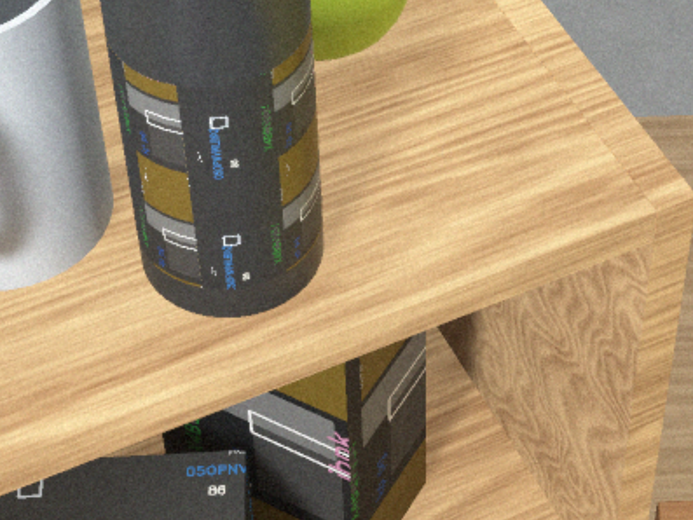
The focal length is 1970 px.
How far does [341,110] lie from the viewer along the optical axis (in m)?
0.726

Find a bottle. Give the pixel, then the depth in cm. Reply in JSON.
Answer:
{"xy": [212, 68], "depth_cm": 57.7}

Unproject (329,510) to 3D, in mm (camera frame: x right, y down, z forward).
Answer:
(-7, 107, 848)

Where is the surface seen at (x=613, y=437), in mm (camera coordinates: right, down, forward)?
(110, 73, 806)

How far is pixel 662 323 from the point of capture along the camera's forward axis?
74.2 centimetres

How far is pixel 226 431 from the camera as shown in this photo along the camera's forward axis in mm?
847

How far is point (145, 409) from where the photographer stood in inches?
25.23

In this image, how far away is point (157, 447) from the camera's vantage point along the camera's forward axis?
940 millimetres

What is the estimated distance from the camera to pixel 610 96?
72.6 centimetres

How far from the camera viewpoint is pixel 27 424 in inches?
25.08

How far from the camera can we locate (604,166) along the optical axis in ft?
2.309
